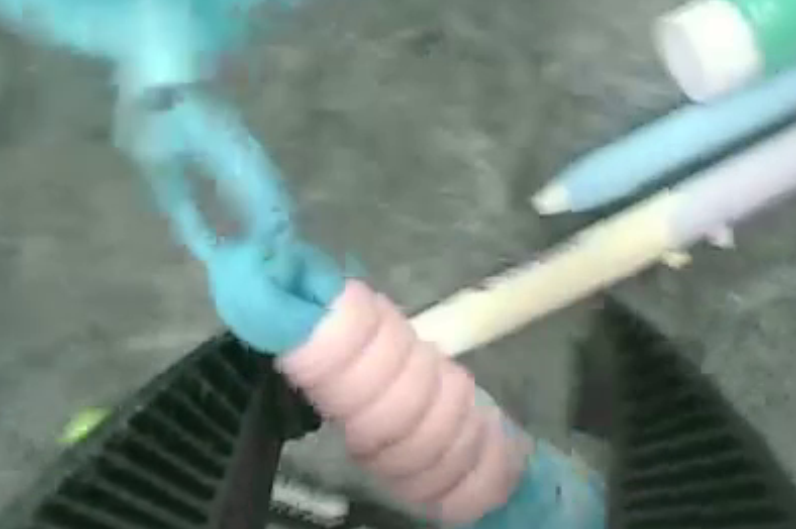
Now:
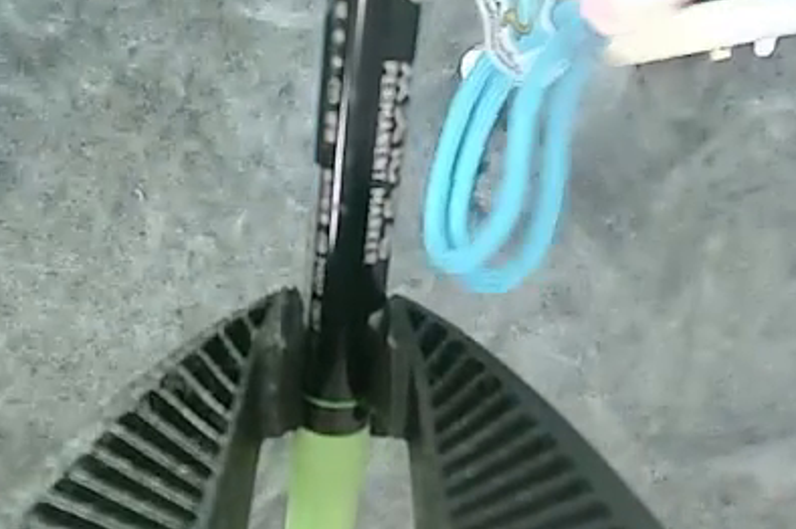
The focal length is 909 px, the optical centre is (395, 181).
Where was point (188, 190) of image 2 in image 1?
out of view
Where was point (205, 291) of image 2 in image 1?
out of view
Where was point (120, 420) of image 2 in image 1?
on the gripper
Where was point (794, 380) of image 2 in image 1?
out of view
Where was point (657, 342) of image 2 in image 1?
out of view
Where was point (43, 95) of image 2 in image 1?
out of view
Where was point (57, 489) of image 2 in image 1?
on the gripper
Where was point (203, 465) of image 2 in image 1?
on the gripper
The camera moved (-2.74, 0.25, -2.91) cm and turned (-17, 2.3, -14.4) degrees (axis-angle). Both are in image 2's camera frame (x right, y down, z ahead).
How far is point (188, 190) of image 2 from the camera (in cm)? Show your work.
Match in image 1: out of view, so can't triangulate
Depth ≈ 24.0 cm
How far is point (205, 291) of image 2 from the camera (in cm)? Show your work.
Match in image 1: out of view, so can't triangulate
Depth ≈ 24.8 cm
